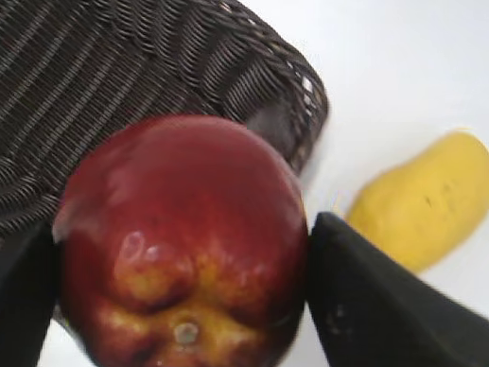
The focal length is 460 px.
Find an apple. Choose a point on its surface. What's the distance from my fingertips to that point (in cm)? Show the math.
Where the fingertips would meet: at (184, 255), depth ~ 12.1 cm
Apple: at (182, 251), depth ~ 9.2 cm
Forward = object depth - fingertip depth = 9.2 - 12.1 = -2.9 cm
Right of the fingertips ~ 0.0 cm
Down from the fingertips ~ -0.7 cm
Distance = sqrt(forward**2 + right**2 + down**2) = sqrt((-2.9)**2 + 0.0**2 + (-0.7)**2) = 3.0 cm
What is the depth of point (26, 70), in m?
0.354
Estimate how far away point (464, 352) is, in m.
0.065
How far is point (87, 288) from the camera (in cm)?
9.8
